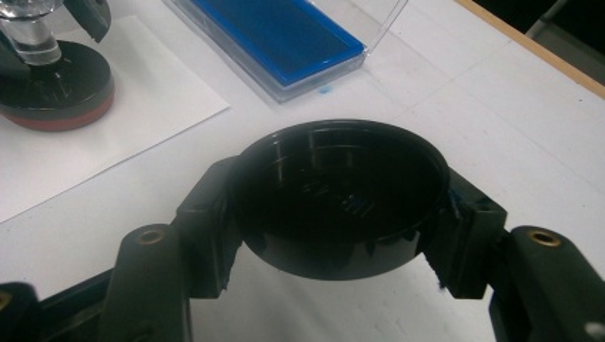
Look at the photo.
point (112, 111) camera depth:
16.6 centimeters
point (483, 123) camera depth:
24.2 centimeters
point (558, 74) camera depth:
32.4 centimeters
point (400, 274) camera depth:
15.2 centimeters
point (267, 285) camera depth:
13.4 centimeters
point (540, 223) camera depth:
19.5 centimeters
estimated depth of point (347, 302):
13.8 centimeters
